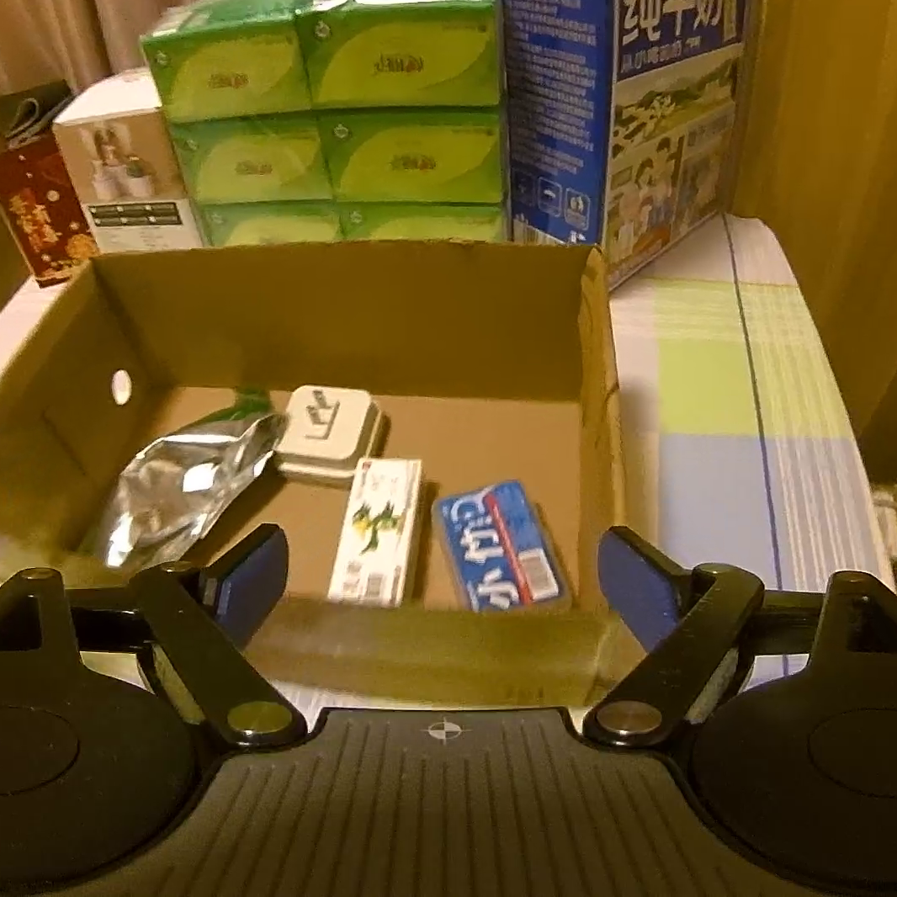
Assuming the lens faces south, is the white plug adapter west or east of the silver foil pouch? west
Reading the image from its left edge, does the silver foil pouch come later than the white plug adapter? no
